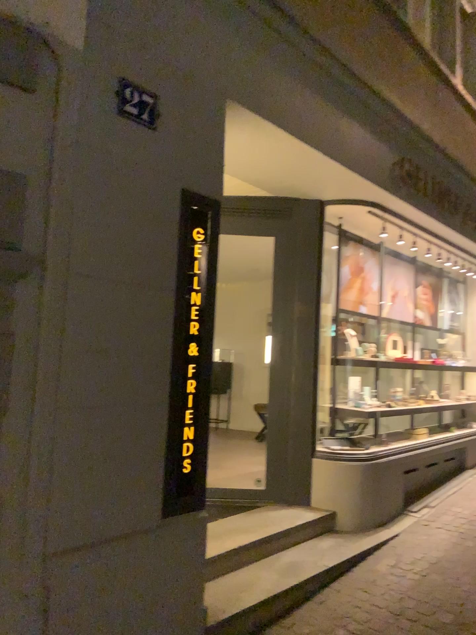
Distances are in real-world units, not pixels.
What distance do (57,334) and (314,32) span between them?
2.50 m

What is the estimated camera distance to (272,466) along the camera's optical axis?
13.1 ft

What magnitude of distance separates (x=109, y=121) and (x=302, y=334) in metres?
2.45

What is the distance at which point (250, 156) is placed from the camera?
3.26m

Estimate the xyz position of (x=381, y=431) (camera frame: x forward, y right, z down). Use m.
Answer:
(4.74, 1.30, 1.08)

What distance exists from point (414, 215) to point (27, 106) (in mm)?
3462

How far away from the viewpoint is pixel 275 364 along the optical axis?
4.05 metres

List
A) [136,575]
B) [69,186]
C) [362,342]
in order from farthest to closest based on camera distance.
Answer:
1. [362,342]
2. [136,575]
3. [69,186]

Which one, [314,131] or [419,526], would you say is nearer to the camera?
[314,131]

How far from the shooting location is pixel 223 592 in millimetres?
2701

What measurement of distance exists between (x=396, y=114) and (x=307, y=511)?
3.13m

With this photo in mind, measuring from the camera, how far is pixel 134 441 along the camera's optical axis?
7.09ft

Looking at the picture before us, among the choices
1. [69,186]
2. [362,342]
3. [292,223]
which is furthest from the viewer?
[362,342]

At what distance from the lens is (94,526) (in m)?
2.00

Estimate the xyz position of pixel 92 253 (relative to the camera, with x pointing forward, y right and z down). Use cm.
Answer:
(204, -56, -22)

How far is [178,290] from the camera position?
2357 millimetres

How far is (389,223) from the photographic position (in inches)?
179

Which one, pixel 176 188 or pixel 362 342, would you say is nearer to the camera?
pixel 176 188

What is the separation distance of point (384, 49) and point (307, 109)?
4.47 ft

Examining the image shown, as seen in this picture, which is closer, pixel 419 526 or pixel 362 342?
pixel 419 526

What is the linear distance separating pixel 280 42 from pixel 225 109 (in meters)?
0.68

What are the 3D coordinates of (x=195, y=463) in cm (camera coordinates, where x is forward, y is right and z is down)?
(248, -19, 72)

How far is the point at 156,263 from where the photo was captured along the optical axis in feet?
7.45
